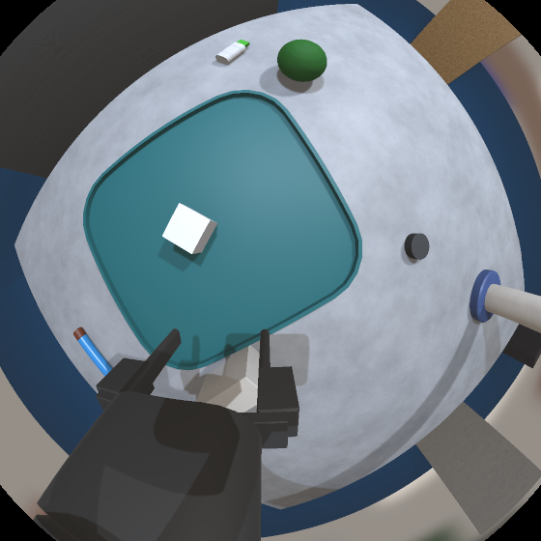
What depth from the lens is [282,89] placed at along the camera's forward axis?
0.621 ft

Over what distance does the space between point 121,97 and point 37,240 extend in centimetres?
25.2

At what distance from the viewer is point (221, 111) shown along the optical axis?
0.188m

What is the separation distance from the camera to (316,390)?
239 millimetres

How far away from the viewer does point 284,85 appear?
188mm

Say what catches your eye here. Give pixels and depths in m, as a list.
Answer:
- cube [189,229]: 0.172 m
- ball [301,60]: 0.143 m
- box [233,382]: 0.167 m
- tray [253,244]: 0.209 m
- cap [416,245]: 0.207 m
- plug [232,51]: 0.164 m

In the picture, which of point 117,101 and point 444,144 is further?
point 444,144

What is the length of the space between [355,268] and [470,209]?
242mm

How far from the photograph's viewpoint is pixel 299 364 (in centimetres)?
23.3

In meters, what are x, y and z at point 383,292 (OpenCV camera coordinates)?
(0.131, 0.025, 0.226)

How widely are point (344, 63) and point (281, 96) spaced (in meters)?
0.122

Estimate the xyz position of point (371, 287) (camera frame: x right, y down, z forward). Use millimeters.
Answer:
(114, 19, 225)

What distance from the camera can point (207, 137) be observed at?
0.191 meters

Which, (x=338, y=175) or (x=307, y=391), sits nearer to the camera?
(x=338, y=175)

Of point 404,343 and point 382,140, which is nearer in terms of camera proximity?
point 382,140

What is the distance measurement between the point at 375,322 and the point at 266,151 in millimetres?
228

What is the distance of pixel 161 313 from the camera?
8.40 inches

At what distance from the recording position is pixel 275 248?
0.211 metres
